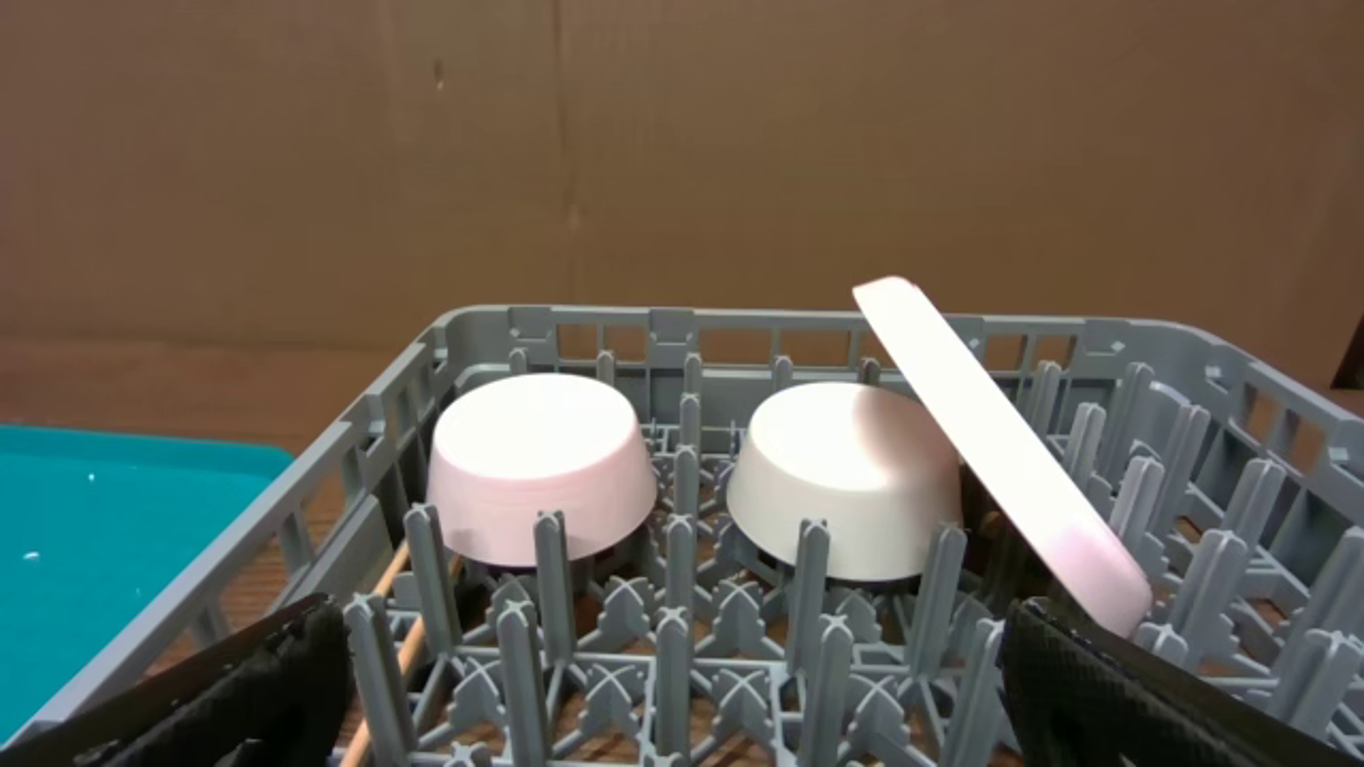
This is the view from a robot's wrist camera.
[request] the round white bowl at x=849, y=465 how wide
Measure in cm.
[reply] Somewhere near 10.4 cm.
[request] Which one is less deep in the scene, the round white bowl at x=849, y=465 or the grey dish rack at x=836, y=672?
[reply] The grey dish rack is the nearer one.
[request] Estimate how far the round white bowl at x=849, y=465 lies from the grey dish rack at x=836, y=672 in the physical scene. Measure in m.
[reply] That's roughly 0.100 m.
